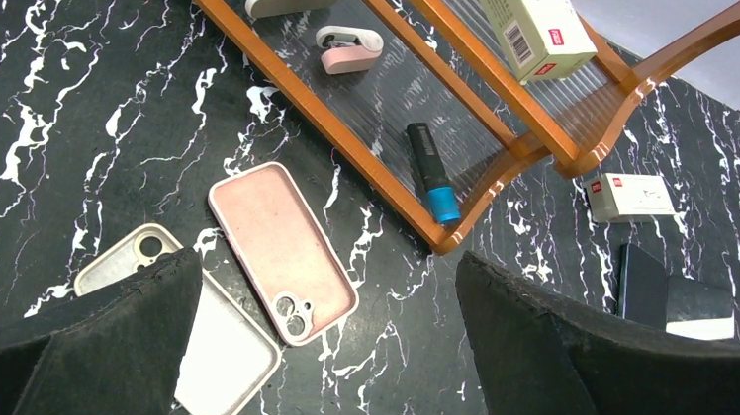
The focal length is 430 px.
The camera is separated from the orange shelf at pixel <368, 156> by 40.3 cm.
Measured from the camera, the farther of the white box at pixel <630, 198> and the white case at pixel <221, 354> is the white box.
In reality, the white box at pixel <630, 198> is 5.7 cm wide.
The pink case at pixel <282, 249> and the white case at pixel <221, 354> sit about 9.6 cm from each other.
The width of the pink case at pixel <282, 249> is 7.7 cm.
